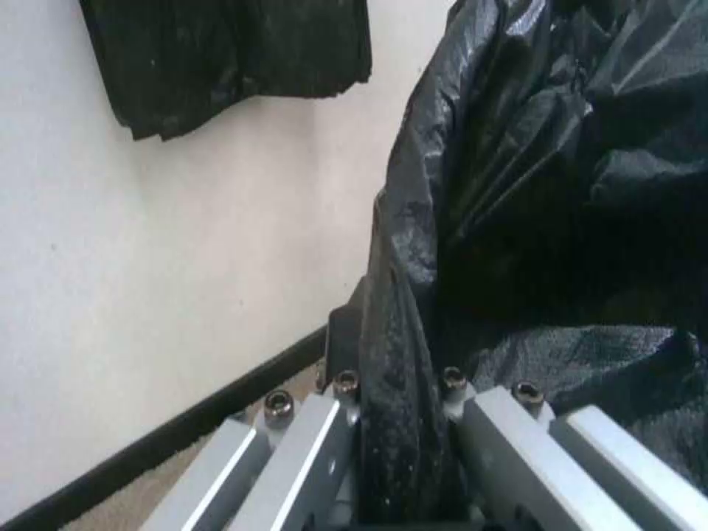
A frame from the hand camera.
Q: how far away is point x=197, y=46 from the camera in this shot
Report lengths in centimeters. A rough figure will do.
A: Roughly 40 centimeters from the viewpoint.
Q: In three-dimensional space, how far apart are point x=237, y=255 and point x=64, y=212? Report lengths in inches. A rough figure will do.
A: ~9 inches
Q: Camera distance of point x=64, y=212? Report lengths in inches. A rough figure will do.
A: Its depth is about 16 inches.
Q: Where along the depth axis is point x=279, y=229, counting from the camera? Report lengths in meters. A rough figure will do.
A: I'd say 0.59 meters.
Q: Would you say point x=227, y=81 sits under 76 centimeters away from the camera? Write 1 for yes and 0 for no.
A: 1
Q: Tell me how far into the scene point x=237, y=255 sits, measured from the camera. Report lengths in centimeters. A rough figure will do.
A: It's about 57 centimeters away.
